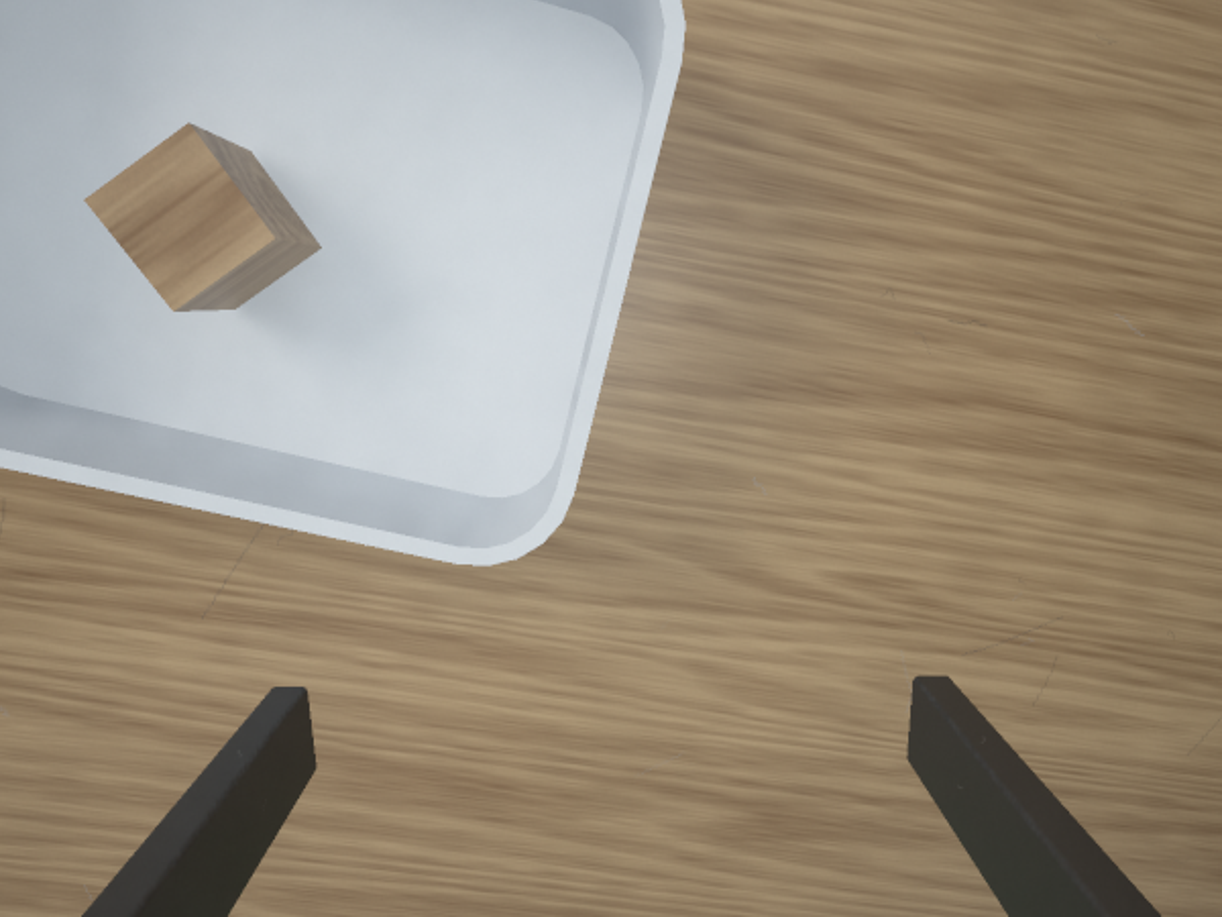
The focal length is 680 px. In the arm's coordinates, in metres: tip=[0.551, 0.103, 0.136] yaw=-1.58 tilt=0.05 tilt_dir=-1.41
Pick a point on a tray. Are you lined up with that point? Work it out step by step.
Tray: pixel (406, 188)
Going straight down, the gripper lands at: (592, 528)
Error right in the picture ~ -0.048 m
Error up in the picture ~ 0.100 m
Picture right, in the arm's axes = (cos(yaw), sin(yaw)) = (cos(-1.58), sin(-1.58)) = (-0.009, -1.000)
Picture up, in the arm's axes = (-sin(yaw), cos(yaw)) = (1.000, -0.009)
Move = error right * picture right + error up * picture up = -0.048 * (-0.009, -1.000) + 0.100 * (1.000, -0.009) = (0.100, 0.047) m
Target = tip + move = (0.551, 0.103) + (0.100, 0.047) = (0.651, 0.150) m
Length of the move = sqrt(0.100**2 + 0.047**2) = 0.110 m
Lined up (within 0.02 m)? 0.110 >= 0.02, so no
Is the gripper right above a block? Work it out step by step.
Block: pixel (202, 221)
Going straight down, the gripper lands at: (592, 528)
Error right in the picture ~ -0.088 m
Error up in the picture ~ 0.088 m
Picture right, in the arm's axes = (cos(yaw), sin(yaw)) = (cos(-1.58), sin(-1.58)) = (-0.009, -1.000)
Picture up, in the arm's axes = (-sin(yaw), cos(yaw)) = (1.000, -0.009)
Move = error right * picture right + error up * picture up = -0.088 * (-0.009, -1.000) + 0.088 * (1.000, -0.009) = (0.089, 0.087) m
Target = tip + move = (0.551, 0.103) + (0.089, 0.087) = (0.640, 0.190) m
Length of the move = sqrt(0.089**2 + 0.087**2) = 0.124 m
Lined up (within 0.02 m)? 0.124 >= 0.02, so no
